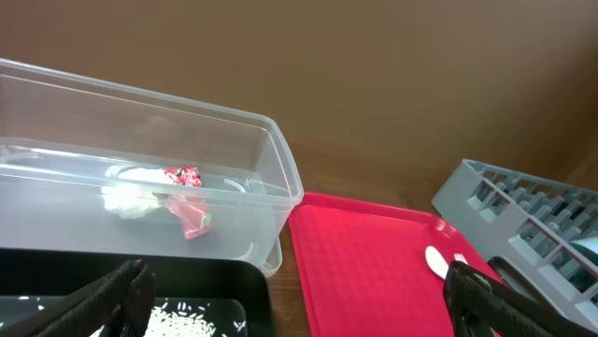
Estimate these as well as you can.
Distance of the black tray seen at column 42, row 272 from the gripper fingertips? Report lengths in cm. 22.8 cm
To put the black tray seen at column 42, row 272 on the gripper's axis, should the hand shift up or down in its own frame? down
